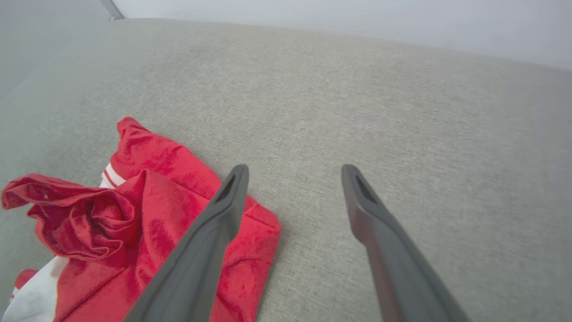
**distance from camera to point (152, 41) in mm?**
430 mm

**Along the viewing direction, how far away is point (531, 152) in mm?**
202 mm

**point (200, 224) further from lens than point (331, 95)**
nope

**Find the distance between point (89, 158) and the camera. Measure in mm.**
280 mm

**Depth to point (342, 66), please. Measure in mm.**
304 mm

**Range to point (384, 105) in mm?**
255 mm

